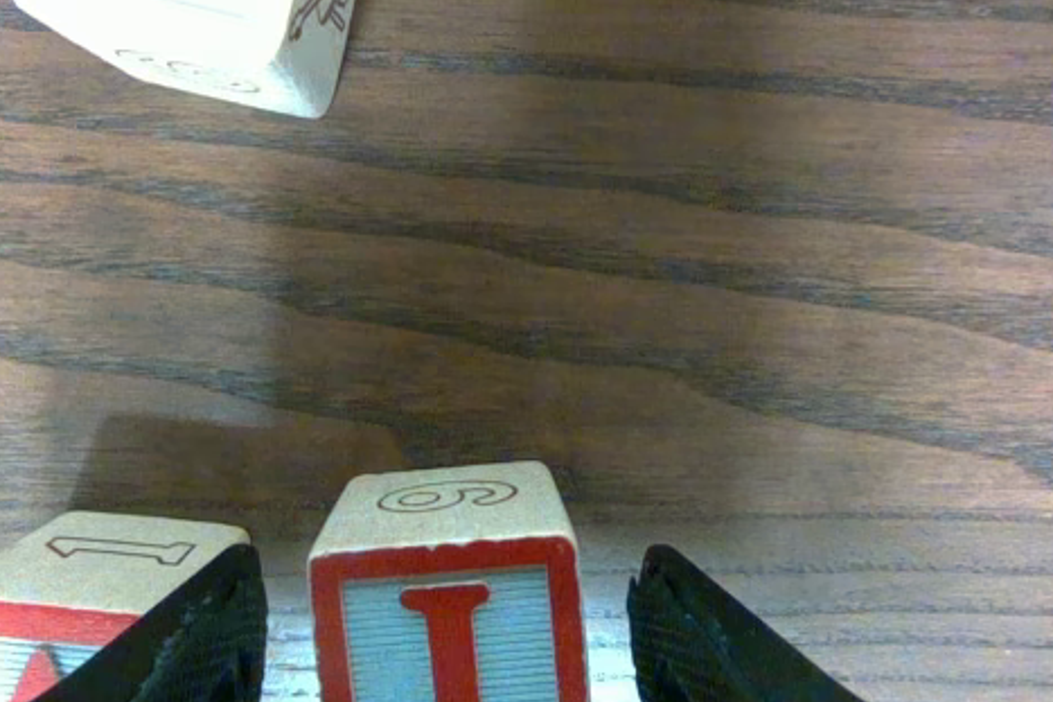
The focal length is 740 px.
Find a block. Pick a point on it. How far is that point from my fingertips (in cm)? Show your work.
Where the fingertips would meet: at (435, 590), depth ~ 9.5 cm
Block: at (445, 551), depth ~ 7.9 cm
Forward = object depth - fingertip depth = 7.9 - 9.5 = -1.6 cm
Right of the fingertips ~ 0.1 cm
Down from the fingertips ~ -1.0 cm
Total distance = sqrt(forward**2 + right**2 + down**2) = sqrt((-1.6)**2 + 0.1**2 + (-1.0)**2) = 1.9 cm
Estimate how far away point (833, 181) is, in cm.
10.3
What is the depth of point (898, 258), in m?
0.10
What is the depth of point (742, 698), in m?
0.06
